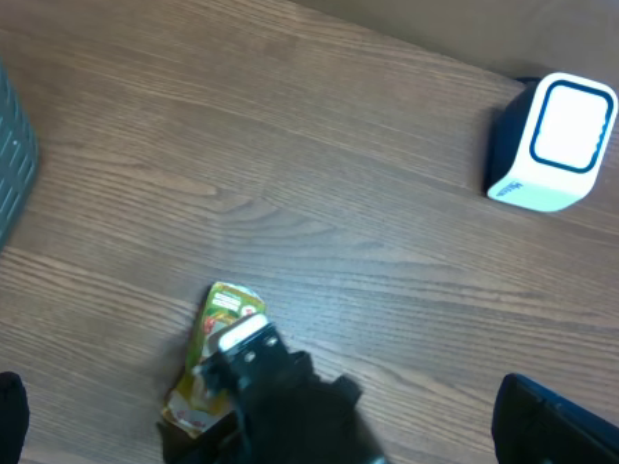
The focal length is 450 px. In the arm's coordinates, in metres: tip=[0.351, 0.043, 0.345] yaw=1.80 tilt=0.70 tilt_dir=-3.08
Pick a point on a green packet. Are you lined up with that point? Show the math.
Green packet: at (221, 310)
Spot straight below the gripper: (201, 359)
Gap right in the image ≈ 0.015 m
Gap up in the image ≈ 0.044 m
Image right, in the arm's axes = (cos(yaw), sin(yaw)) = (cos(1.80), sin(1.80)) = (-0.227, 0.974)
Image up, in the arm's axes = (-sin(yaw), cos(yaw)) = (-0.974, -0.227)
Move = gap right × image right + gap up × image up = 0.015 × (-0.227, 0.974) + 0.044 × (-0.974, -0.227) = (-0.046, 0.005) m
Goal = tip + move = (0.351, 0.043) + (-0.046, 0.005) = (0.305, 0.048) m
Distance to move = √((-0.046)² + 0.005²) = 0.046 m
Lined up (within 0.02 m)? 0.046 ≥ 0.02, so no
